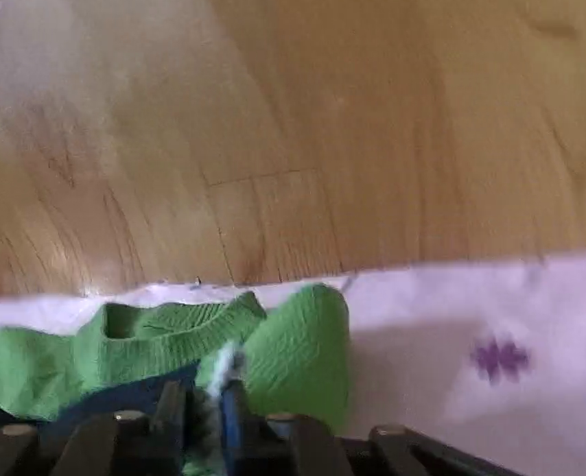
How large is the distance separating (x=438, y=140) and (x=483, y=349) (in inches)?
4.74

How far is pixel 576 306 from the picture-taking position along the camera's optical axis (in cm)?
24.9

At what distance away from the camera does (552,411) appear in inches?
7.45

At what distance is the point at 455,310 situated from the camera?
27.9 centimetres

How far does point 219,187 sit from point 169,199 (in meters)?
0.044

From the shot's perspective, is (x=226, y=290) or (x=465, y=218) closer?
(x=465, y=218)

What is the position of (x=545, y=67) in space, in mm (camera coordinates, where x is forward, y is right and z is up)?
(245, 140, 95)

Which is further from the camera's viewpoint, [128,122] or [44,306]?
[44,306]

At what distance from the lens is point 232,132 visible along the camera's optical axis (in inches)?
12.85

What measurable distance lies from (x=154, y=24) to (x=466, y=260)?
0.816ft

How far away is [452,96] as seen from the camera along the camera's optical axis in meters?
0.272

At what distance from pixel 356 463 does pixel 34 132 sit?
0.383m

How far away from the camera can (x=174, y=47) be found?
1.008 feet

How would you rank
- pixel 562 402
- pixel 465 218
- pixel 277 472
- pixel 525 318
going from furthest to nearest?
pixel 465 218, pixel 525 318, pixel 562 402, pixel 277 472

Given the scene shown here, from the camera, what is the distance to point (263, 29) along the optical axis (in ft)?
0.936

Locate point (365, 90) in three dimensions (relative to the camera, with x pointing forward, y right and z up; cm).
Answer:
(28.7, 4.3, 8.6)

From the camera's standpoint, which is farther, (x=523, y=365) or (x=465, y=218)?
(x=465, y=218)

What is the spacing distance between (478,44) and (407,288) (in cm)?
15.3

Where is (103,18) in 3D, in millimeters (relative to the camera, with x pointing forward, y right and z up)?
(308, -122, 153)

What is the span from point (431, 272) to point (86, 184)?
0.269 meters

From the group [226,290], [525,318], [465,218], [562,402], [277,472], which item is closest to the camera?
[277,472]

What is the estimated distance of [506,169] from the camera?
0.280 metres

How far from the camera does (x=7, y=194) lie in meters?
0.413
